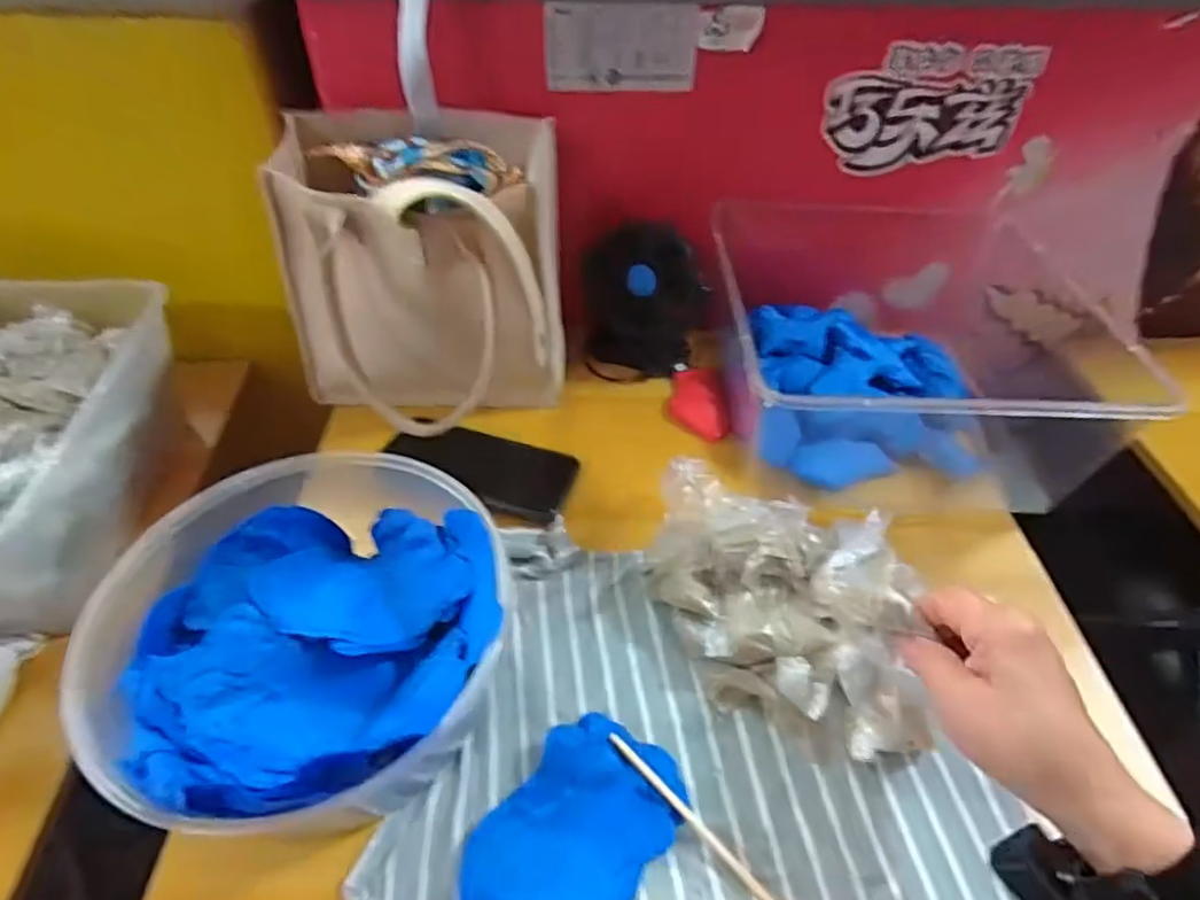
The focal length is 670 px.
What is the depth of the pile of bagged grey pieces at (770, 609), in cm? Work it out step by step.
Opposite edges: (672, 462), (927, 749)
Physical size: about 26.2 cm
Size in pixels = sqrt((927 - 672)^2 + (749 - 462)^2) = 384 px
Distance = focal length * physical size / size in pixels = 670 * 26.2 / 384 = 45.7 cm
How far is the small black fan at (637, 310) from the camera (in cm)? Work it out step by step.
Opposite edges: (642, 219), (642, 379)
Physical size: about 15.5 cm
Size in pixels = 379 - 219 = 160 px
Distance = focal length * physical size / size in pixels = 670 * 15.5 / 160 = 64.9 cm
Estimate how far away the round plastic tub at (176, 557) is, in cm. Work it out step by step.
Opposite edges: (68, 641), (503, 641)
Physical size: about 26.4 cm
Size in pixels = 503 - 68 = 435 px
Distance = focal length * physical size / size in pixels = 670 * 26.4 / 435 = 40.7 cm
